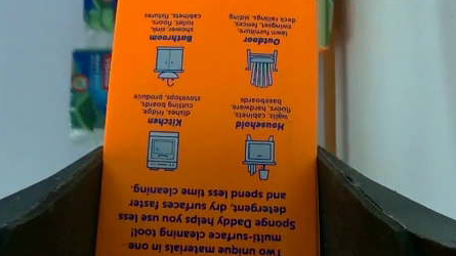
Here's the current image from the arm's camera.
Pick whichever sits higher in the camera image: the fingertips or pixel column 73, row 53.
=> pixel column 73, row 53
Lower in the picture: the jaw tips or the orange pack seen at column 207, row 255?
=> the orange pack seen at column 207, row 255
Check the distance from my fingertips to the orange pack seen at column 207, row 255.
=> 4.4 centimeters
